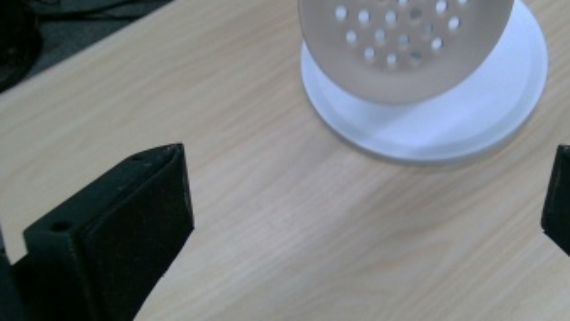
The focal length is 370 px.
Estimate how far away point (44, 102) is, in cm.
35.5
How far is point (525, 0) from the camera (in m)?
0.343
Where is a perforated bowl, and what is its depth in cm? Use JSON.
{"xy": [405, 14], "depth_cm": 18.9}
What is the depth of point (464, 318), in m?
0.244
